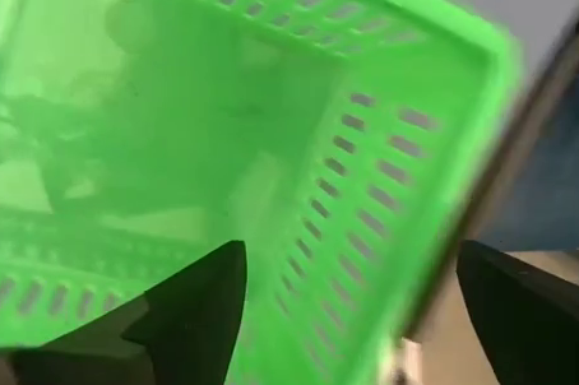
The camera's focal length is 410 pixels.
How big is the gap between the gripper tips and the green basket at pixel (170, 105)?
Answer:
About 2.8 in.
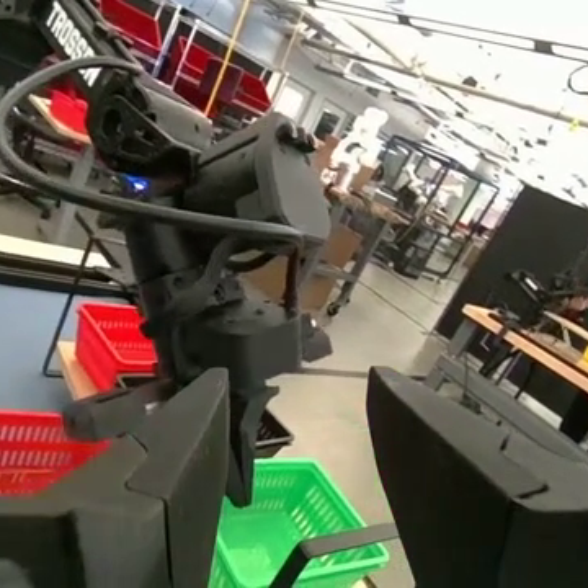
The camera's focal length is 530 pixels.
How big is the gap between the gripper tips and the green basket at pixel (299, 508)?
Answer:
About 16.4 in.
